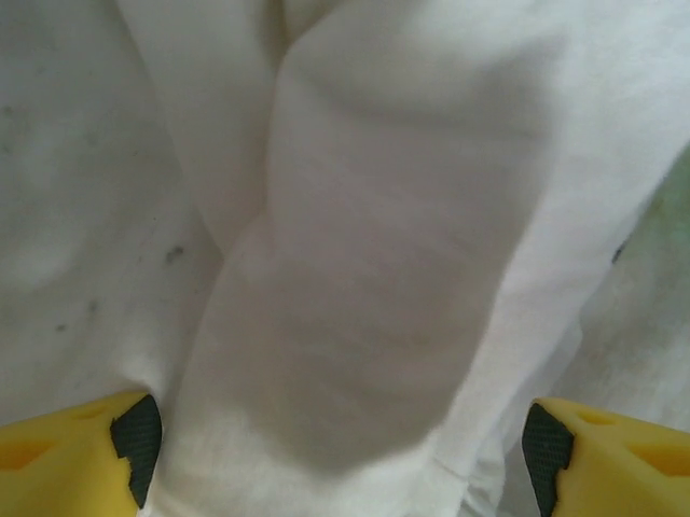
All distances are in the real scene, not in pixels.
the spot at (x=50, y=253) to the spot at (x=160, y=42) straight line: 58 millimeters
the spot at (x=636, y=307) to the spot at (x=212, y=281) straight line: 238 millimeters
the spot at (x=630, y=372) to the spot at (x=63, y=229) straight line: 290 millimeters
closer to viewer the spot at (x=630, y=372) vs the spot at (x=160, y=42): the spot at (x=160, y=42)
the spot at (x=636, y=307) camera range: 239 millimeters
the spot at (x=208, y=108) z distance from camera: 110 millimeters
